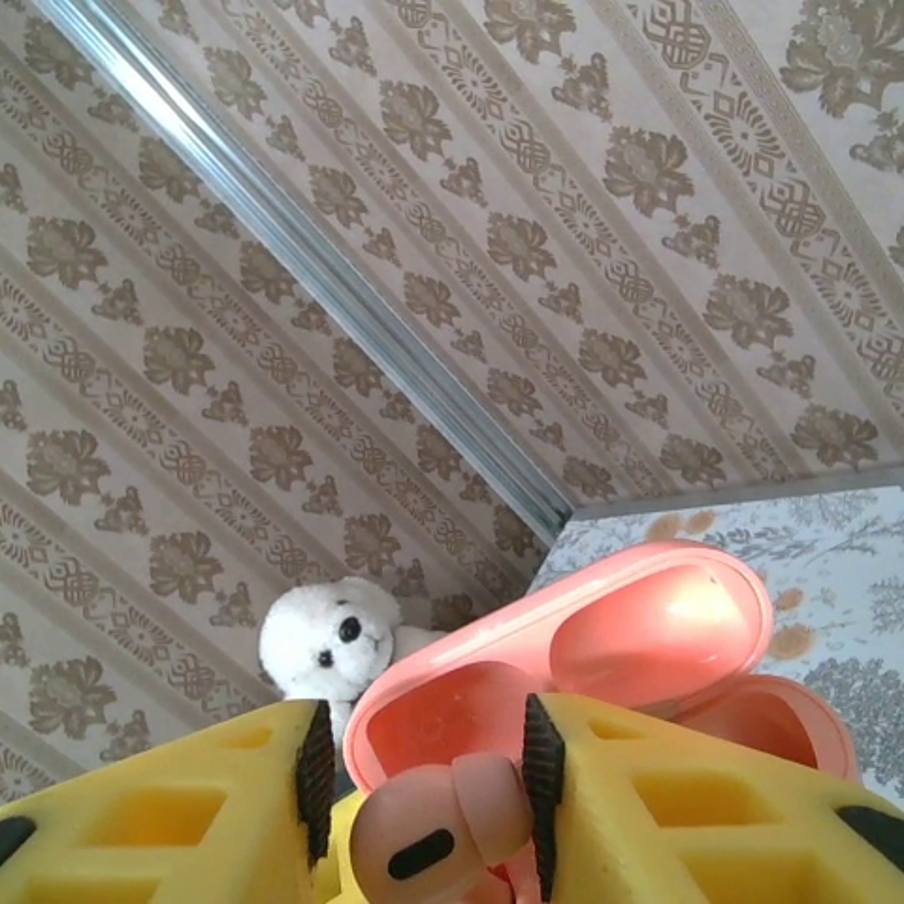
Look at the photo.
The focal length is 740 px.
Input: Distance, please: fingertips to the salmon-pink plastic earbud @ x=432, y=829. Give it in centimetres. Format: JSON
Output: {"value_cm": 1.3}
